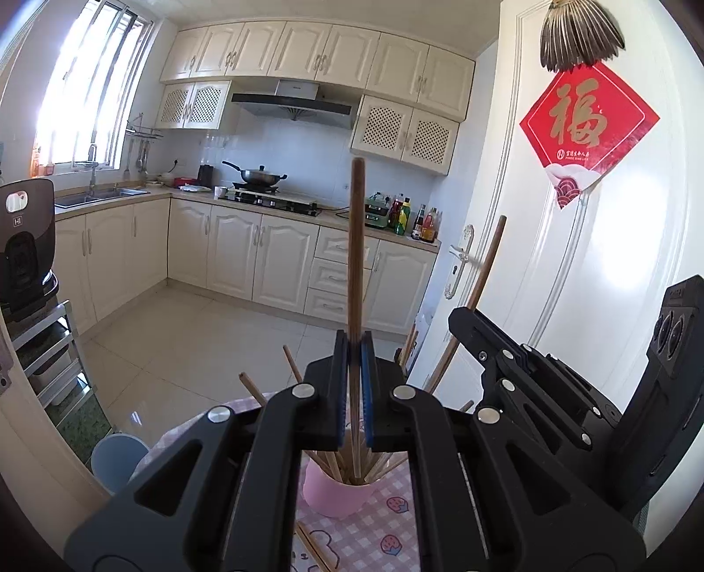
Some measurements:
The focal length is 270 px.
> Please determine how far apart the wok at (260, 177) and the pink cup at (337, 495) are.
2.0 m
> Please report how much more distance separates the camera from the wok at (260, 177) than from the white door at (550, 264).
1.4 m
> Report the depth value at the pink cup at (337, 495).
0.2 m
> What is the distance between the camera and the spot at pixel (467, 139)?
1.6 m
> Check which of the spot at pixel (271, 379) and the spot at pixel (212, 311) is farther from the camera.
the spot at pixel (212, 311)
